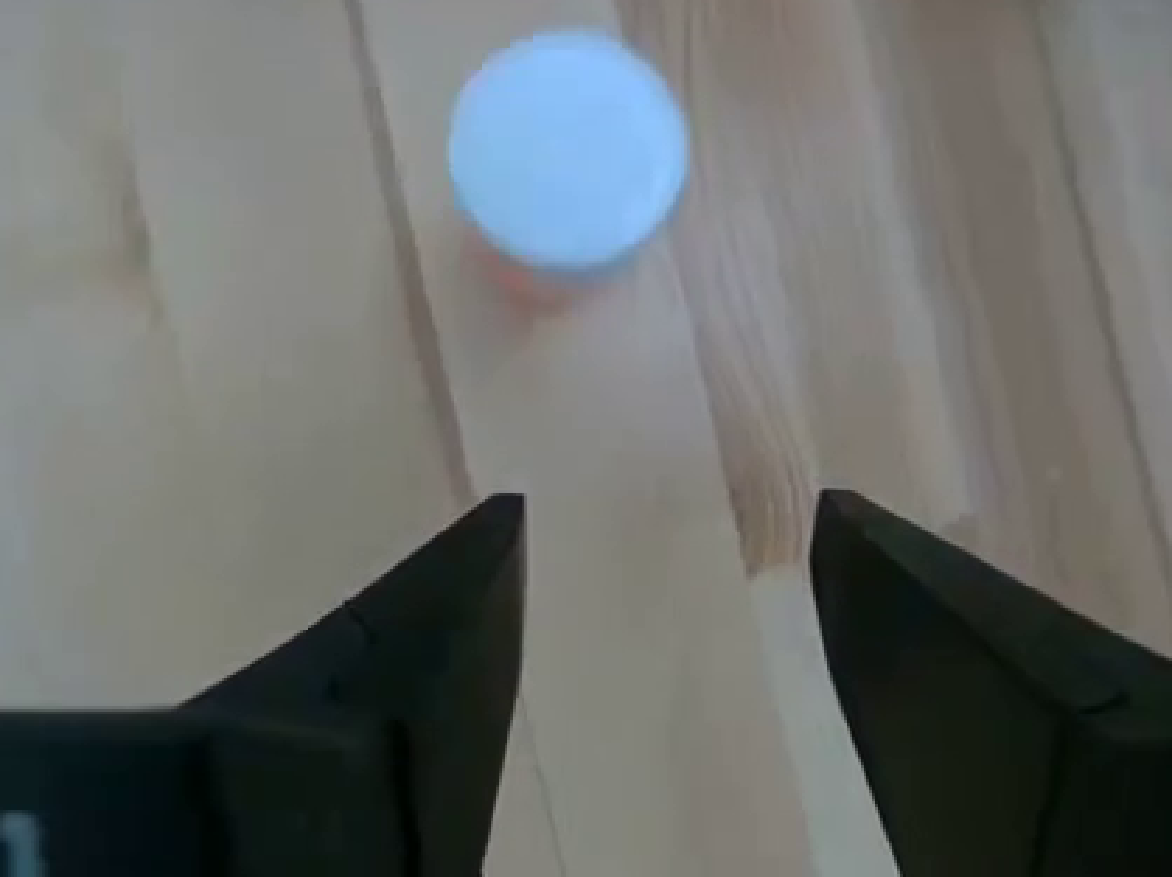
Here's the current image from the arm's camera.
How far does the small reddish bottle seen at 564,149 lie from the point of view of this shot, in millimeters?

99

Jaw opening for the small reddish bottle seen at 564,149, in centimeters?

2.6

